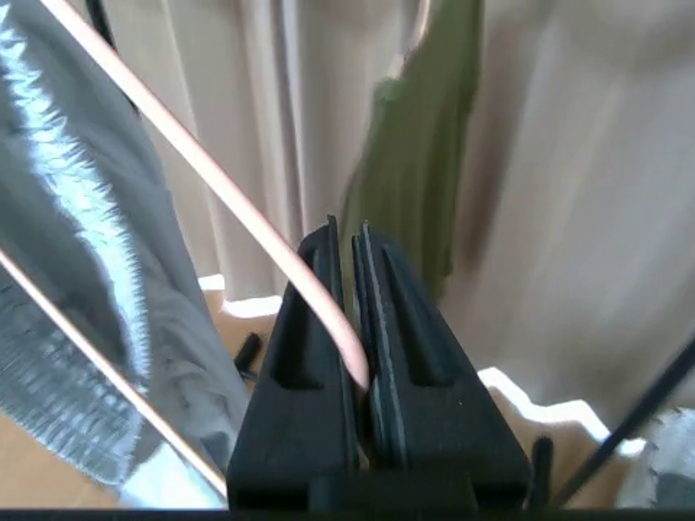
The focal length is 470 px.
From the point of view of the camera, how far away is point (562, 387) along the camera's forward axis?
3.530 feet

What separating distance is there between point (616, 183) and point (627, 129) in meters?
0.087

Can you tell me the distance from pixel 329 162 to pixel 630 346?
0.660 metres

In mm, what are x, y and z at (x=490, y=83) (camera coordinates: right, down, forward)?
(186, -233, 633)

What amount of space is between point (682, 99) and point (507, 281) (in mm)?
405

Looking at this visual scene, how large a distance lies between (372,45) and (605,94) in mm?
307

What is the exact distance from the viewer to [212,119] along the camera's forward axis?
0.839 m

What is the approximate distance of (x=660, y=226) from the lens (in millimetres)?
727

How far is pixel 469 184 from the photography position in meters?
0.765

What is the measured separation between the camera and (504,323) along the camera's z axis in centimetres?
99.5

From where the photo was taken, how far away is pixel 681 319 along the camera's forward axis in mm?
841

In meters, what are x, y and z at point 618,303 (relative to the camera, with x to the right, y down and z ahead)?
(0.473, 0.075, 0.860)

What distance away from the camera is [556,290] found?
882mm

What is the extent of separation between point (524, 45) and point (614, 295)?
0.484 m

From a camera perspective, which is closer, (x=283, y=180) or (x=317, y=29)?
(x=317, y=29)

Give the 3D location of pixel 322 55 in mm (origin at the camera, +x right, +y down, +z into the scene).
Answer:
(-39, -303, 694)

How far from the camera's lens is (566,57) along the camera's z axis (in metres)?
0.585

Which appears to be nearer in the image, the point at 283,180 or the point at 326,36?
the point at 326,36

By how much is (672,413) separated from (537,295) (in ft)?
0.934

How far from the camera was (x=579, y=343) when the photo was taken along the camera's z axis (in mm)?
965

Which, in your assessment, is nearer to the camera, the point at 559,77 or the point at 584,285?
the point at 559,77
